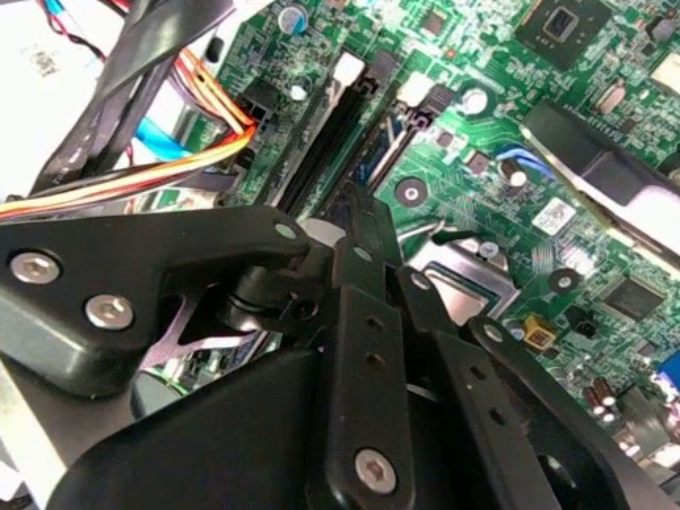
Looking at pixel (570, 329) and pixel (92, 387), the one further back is pixel (570, 329).
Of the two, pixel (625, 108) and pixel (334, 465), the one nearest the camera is pixel (334, 465).
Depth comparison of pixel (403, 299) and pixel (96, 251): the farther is pixel (403, 299).
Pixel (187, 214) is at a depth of 10.6 cm.
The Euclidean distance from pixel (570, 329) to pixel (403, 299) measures 13.4 cm.
